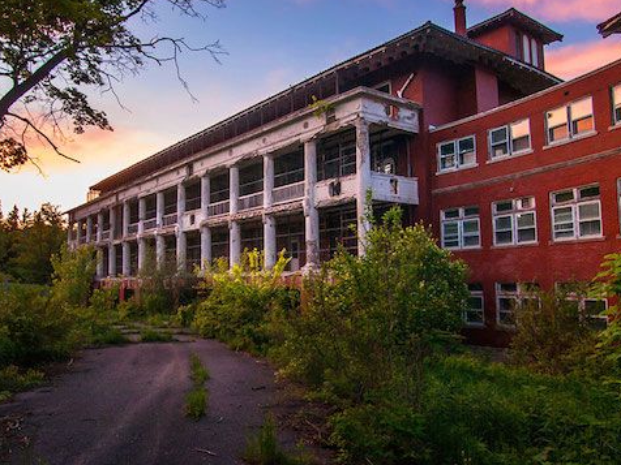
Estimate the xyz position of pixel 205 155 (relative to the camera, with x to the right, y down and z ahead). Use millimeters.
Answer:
(-6907, -5042, 31076)

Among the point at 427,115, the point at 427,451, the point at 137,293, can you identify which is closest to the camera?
the point at 427,451

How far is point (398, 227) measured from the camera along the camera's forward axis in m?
9.89

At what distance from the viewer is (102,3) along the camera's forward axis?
37.1 ft

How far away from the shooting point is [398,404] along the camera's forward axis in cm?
645

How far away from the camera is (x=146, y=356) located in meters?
14.6

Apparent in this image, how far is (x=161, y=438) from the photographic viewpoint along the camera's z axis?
692 centimetres

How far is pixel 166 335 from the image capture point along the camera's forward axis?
60.3 feet

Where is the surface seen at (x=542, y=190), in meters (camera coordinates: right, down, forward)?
(8.90, -1.61, 19.05)

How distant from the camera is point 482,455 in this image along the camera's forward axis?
603cm

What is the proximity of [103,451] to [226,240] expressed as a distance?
30061 millimetres

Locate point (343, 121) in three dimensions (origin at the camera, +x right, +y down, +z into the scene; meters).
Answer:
(1.47, -5.00, 21.77)

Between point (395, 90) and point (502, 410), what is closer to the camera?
point (502, 410)

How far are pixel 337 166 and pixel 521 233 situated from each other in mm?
10035

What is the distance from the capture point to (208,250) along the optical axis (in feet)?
99.7

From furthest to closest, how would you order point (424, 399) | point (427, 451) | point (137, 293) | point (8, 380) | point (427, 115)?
point (137, 293)
point (427, 115)
point (8, 380)
point (424, 399)
point (427, 451)

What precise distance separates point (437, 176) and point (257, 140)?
10134 mm

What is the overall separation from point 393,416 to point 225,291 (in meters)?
13.5

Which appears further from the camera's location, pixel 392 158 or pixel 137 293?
pixel 137 293

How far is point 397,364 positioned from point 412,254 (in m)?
1.79

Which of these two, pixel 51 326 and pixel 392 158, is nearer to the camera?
pixel 51 326

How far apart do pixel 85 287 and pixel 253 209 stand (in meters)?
9.89

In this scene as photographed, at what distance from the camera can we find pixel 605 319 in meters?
14.8
